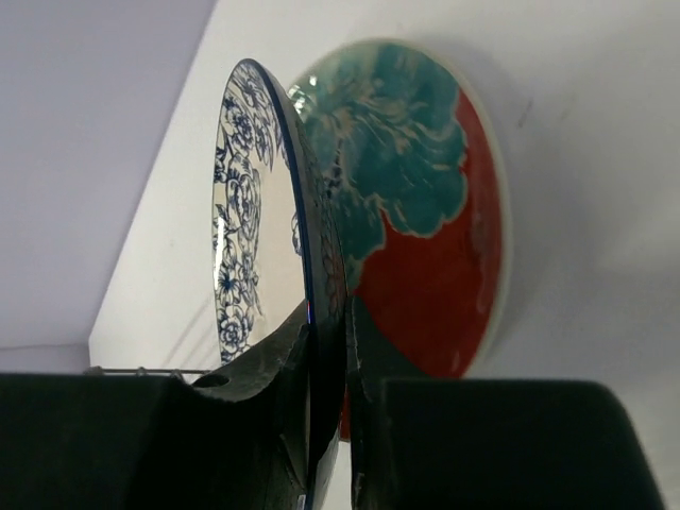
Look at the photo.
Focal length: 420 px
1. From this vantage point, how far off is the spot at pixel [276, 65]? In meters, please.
Around 0.335 m.
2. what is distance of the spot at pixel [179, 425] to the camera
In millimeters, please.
38 mm from the camera.
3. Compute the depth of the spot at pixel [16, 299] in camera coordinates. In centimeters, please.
About 73.7 cm from the camera.
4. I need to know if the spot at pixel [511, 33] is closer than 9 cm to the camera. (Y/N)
N
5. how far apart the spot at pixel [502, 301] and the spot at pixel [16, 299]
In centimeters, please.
Best guess: 86.7 cm.
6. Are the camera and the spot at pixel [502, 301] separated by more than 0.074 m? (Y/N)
Y
